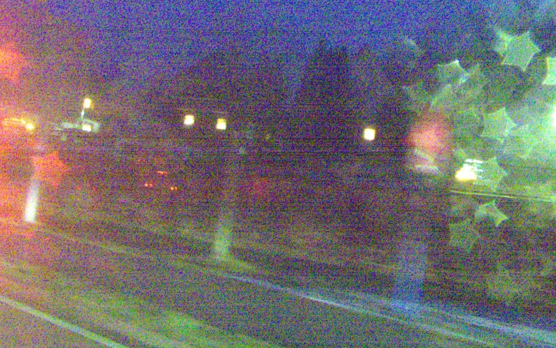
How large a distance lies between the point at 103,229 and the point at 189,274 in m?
9.55

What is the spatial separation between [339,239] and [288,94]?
695cm

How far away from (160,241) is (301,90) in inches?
283

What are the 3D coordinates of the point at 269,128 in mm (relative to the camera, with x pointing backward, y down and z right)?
(-11526, -1003, -178)

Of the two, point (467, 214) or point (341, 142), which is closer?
point (467, 214)

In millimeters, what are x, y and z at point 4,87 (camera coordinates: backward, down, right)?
(-12593, -1973, -6538)

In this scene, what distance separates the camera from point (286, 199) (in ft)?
57.1

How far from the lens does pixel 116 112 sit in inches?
2348

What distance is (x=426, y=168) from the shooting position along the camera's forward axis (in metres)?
7.30

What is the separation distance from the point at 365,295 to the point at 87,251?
5505 millimetres

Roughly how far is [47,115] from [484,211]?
12.7m

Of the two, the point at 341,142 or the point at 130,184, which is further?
the point at 341,142

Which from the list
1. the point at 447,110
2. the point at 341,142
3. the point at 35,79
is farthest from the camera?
the point at 341,142

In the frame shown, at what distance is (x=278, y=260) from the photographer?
50.3ft

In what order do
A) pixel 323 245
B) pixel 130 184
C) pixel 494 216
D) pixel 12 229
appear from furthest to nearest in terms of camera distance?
pixel 130 184
pixel 323 245
pixel 494 216
pixel 12 229

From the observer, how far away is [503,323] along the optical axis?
29.7ft

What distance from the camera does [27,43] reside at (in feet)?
42.5

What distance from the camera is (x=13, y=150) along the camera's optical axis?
27.1 meters

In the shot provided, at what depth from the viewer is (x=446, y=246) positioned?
15120mm

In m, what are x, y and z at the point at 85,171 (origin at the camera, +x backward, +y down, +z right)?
(-20.85, -0.07, -7.80)

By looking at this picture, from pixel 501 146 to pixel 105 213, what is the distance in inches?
1207

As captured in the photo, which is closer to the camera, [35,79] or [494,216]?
[35,79]

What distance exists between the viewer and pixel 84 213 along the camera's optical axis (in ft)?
66.6
